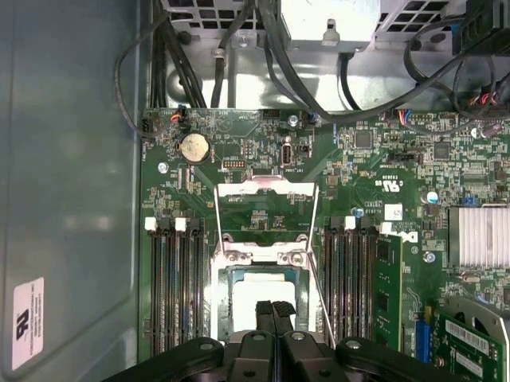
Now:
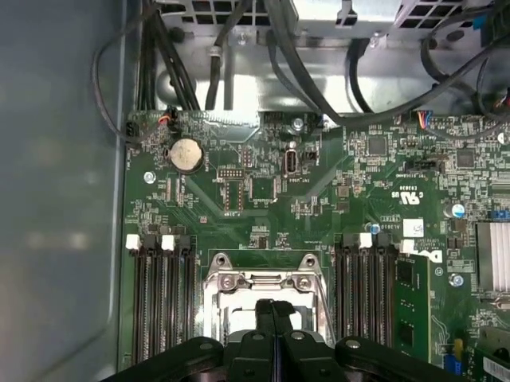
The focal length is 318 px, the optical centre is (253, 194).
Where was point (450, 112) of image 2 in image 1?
[432, 108]
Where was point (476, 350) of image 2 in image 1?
[441, 315]
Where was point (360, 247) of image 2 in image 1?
[345, 228]
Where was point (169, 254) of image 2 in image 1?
[181, 234]
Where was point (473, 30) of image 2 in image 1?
[451, 35]
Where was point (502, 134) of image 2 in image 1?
[475, 129]
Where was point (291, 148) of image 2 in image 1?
[286, 142]
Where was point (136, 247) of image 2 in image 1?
[153, 228]
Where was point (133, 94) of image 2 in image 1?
[146, 92]
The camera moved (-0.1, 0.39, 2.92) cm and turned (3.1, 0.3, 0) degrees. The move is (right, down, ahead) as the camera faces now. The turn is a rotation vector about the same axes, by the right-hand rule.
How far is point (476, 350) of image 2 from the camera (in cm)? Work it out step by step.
In image 1: (441, 315)
Lens distortion: small
Corrected for the turn = (441, 315) rotated by (-3.1, -0.3, 0) degrees = (443, 335)
Shift in x = 443 - 476 = -33 px
Pixels from centre = 443 - 253 = 190 px
Depth = (focal length * move right - pixels from centre * move ahead) / shift = (318 * (-0.1) - 190 * 2.92) / (-33) = (-31.8 - 554.8) / (-33) = -586.6 / (-33) = 17.8 cm
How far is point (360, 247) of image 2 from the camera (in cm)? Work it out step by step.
In image 1: (345, 228)
Lens distortion: small
Corrected for the turn = (345, 228) rotated by (-3.1, -0.3, 0) degrees = (344, 245)
Shift in x = 344 - 360 = -16 px
Pixels from centre = 344 - 253 = 91 px
Depth = (focal length * move right - pixels from centre * move ahead) / shift = (318 * (-0.1) - 91 * 2.92) / (-16) = (-31.8 - 265.72) / (-16) = -297.52 / (-16) = 18.6 cm
